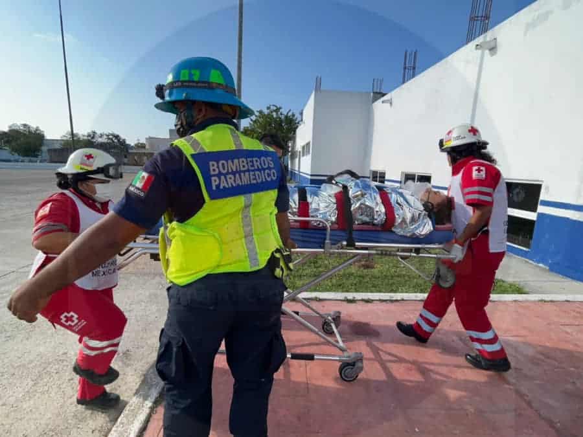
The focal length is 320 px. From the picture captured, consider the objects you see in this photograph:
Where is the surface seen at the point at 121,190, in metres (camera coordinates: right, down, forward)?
(-8.77, -1.47, 16.45)

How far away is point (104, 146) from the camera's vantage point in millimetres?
2549

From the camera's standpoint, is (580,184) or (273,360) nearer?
(273,360)

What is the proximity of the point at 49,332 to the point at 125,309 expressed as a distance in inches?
27.1

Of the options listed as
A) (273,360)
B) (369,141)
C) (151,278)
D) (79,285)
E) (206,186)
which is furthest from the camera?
(369,141)

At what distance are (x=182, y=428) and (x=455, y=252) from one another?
6.54 ft

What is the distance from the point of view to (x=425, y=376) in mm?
2496

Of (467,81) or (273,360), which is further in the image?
(467,81)

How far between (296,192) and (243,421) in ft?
5.41

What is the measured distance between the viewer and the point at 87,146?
2.18 metres

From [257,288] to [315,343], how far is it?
5.98 feet

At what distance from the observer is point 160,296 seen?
3.88 meters

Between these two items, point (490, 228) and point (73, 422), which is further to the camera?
point (490, 228)

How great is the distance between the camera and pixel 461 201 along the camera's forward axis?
8.09 ft

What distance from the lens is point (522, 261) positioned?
5664 millimetres

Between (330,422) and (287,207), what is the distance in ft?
4.52

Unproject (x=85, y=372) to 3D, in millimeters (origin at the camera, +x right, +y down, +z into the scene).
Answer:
(-1238, 925, 1915)

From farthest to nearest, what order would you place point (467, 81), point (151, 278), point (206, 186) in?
point (467, 81), point (151, 278), point (206, 186)

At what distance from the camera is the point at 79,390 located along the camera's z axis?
2.07m

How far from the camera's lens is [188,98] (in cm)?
132

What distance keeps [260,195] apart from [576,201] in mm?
5469

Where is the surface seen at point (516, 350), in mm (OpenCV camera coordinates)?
(2043, 1199, 2896)

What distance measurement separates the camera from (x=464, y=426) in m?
2.02
